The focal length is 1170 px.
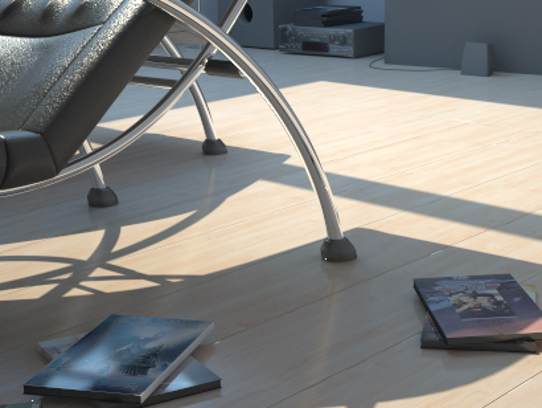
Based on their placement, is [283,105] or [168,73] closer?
[283,105]

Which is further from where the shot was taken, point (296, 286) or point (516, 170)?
point (516, 170)

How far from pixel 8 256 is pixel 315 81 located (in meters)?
2.52

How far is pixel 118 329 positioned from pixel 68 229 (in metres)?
0.77

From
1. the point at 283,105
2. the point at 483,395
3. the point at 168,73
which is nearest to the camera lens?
the point at 483,395

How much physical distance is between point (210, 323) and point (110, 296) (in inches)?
12.8

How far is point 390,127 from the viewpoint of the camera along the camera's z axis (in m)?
3.83

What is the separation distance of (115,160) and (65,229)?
74 cm

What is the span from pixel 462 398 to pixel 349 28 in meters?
3.96

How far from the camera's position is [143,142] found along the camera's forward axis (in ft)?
12.2

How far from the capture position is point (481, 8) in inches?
197

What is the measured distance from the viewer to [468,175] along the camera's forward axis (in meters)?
3.14

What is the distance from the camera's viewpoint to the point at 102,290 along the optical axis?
7.56 feet

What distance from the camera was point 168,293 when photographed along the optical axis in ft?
7.46

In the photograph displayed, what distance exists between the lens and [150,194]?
120 inches

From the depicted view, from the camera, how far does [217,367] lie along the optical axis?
1909 millimetres

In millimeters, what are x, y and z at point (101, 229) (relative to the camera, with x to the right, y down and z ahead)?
(-388, 57, 2730)

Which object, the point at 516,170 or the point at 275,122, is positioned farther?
the point at 275,122

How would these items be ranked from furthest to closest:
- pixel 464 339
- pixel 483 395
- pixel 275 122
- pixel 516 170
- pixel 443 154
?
pixel 275 122 > pixel 443 154 > pixel 516 170 > pixel 464 339 > pixel 483 395

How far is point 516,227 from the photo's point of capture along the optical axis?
8.65 feet

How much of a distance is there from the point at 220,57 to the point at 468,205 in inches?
121

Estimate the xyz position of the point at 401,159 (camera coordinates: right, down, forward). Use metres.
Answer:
(0.37, -0.13, 3.36)

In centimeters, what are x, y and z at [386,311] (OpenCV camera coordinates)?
(21, 19, 213)
